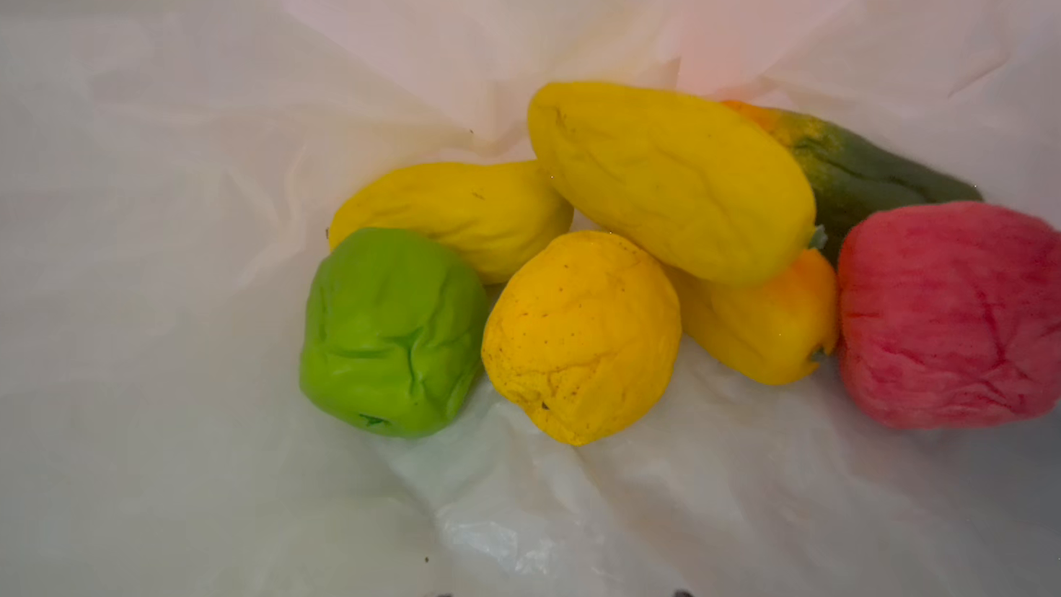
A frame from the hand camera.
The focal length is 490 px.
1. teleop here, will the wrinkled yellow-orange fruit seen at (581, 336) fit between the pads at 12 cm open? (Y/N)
Y.
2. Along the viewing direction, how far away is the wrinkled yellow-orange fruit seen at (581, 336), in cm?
15.5
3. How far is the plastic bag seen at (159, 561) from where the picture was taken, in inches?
8.1
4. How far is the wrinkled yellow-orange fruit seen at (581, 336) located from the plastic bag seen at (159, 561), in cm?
20.4
